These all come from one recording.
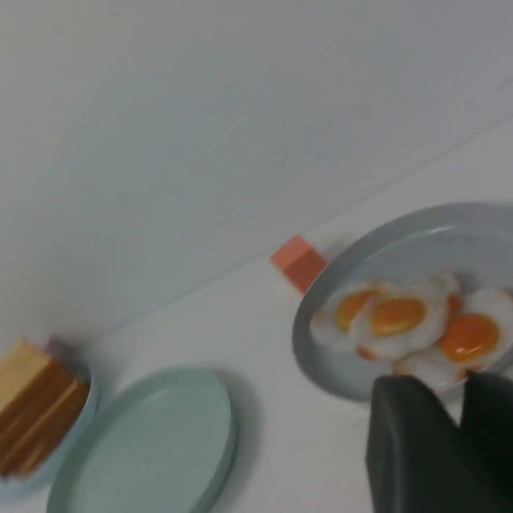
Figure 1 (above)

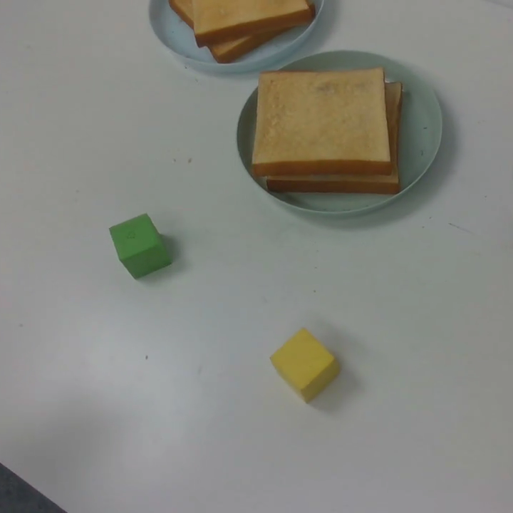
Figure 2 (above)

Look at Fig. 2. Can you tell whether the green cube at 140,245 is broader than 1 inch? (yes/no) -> yes
